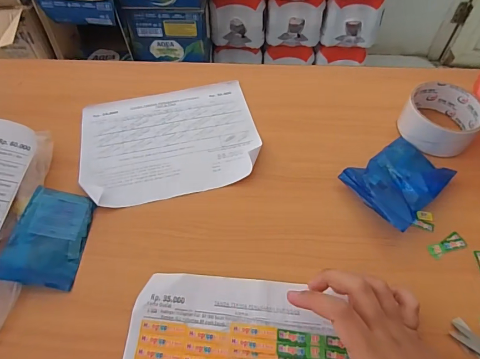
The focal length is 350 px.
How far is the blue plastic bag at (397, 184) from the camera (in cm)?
37.6
